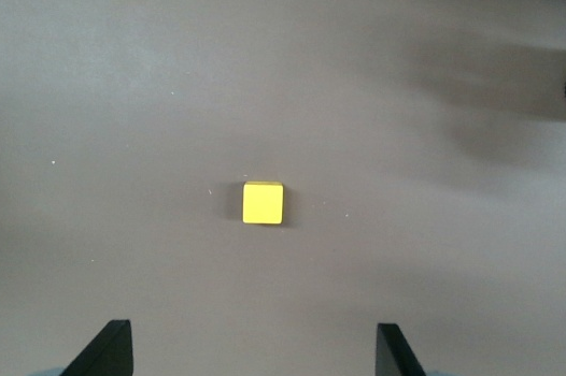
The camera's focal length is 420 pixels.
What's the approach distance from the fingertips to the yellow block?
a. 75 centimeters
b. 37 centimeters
b
